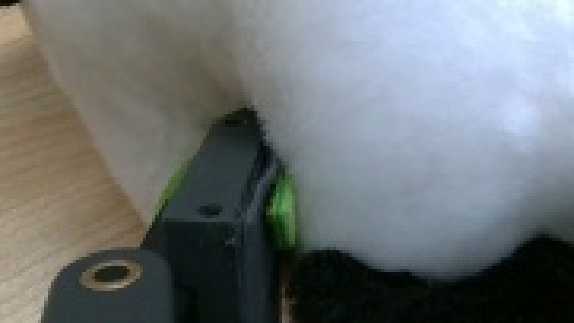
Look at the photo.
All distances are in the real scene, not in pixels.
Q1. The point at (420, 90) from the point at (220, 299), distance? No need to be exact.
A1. approx 3 centimeters

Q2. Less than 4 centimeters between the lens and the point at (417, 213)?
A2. no

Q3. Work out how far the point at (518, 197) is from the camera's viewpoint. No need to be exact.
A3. Estimated at 8 centimeters.

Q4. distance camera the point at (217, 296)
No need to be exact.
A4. Looks like 7 centimeters.

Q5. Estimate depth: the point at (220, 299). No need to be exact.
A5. I'd say 7 centimeters.

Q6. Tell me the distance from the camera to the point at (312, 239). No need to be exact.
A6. Maybe 9 centimeters.

